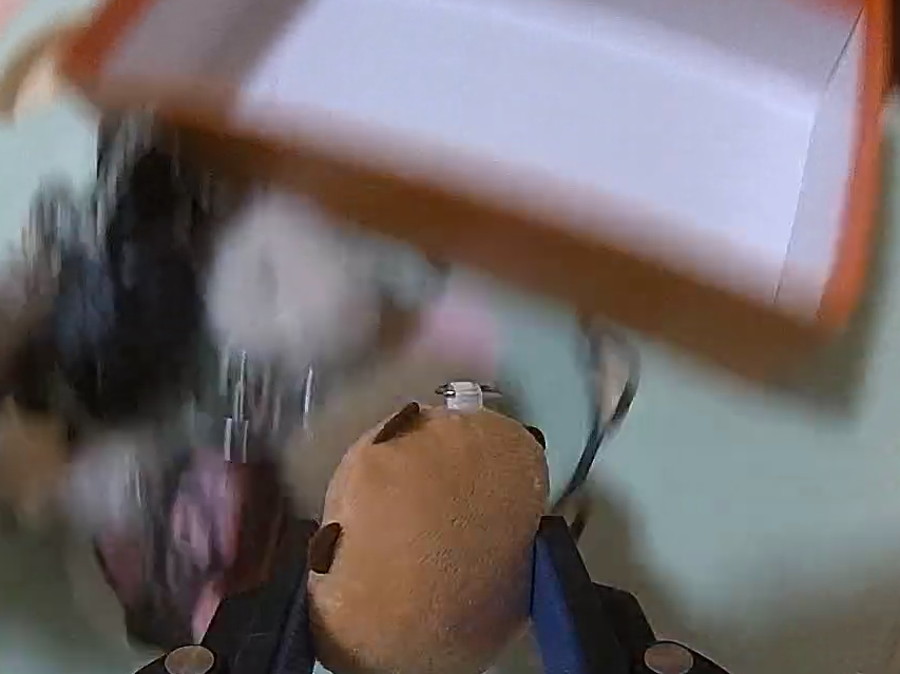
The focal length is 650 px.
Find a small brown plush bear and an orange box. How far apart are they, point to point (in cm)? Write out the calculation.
Small brown plush bear: at (435, 502), depth ≈ 10.2 cm
Orange box: at (611, 89), depth ≈ 20.3 cm
Offset across the image ≈ 13.4 cm
Depth offset = 20.3 − 10.2 = 10.1 cm
Total distance = √(offset across the image² + depth offset²) = √(13.4² + 10.1²) = 16.8 cm
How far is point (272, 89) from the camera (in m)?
0.229
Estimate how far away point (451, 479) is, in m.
0.105
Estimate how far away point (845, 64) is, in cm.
15.7
